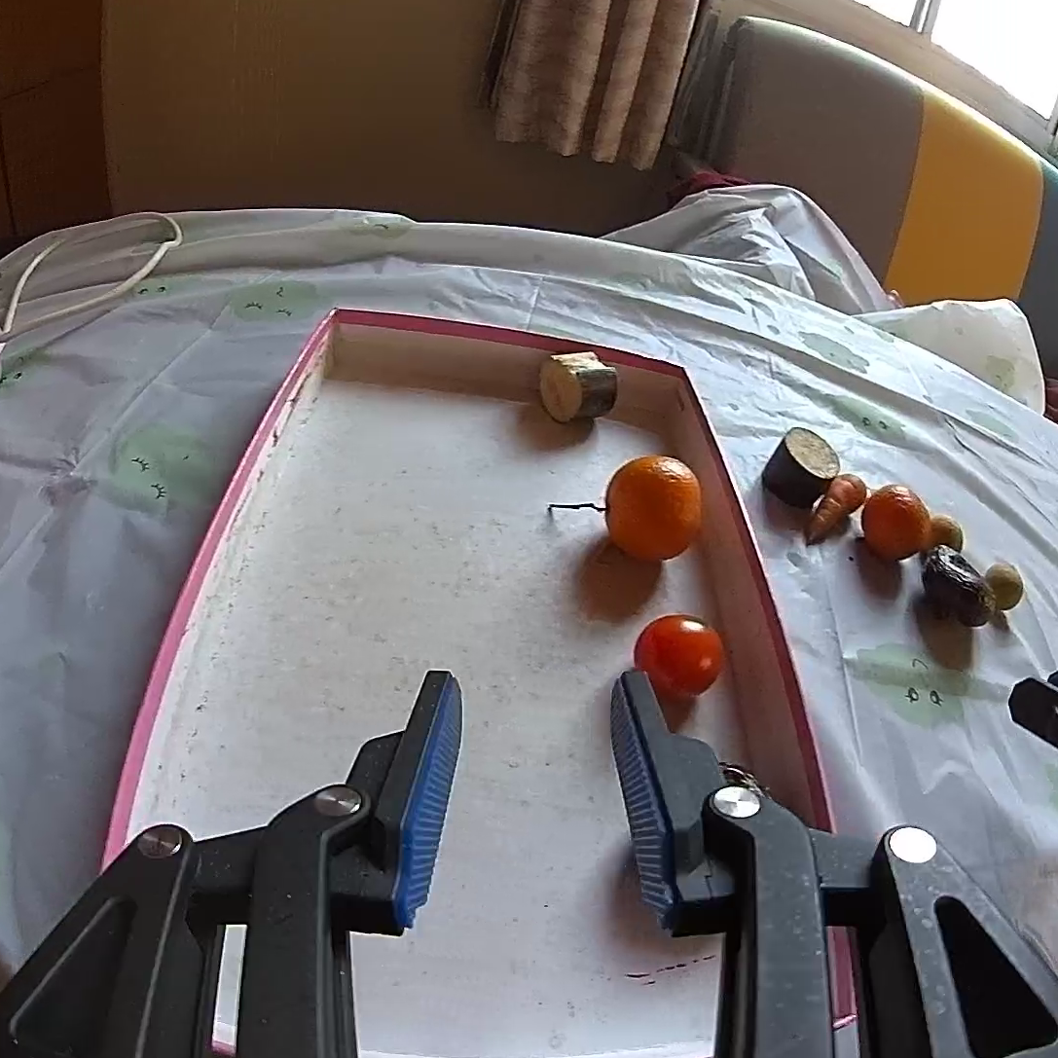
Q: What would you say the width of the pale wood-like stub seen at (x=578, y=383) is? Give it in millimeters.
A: 39
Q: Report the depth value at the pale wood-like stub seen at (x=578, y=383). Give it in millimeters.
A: 268
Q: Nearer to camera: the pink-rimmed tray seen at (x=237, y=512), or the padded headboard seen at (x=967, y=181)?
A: pink-rimmed tray
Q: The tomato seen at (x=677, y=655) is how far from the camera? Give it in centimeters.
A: 18.1
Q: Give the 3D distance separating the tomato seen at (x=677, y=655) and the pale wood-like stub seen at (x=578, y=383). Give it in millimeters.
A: 140
